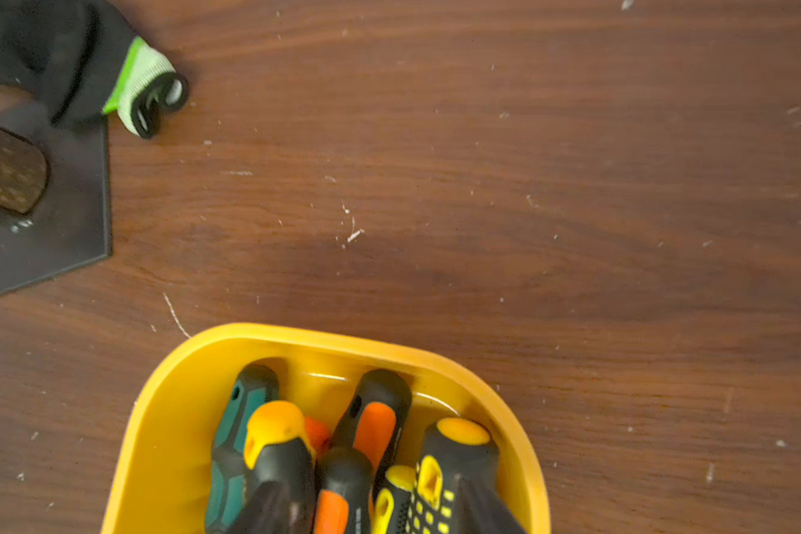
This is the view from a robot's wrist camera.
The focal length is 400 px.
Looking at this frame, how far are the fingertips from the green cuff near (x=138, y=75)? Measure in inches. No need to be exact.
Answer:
12
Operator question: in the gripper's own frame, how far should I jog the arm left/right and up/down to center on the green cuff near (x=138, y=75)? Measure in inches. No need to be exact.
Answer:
left 6, up 3
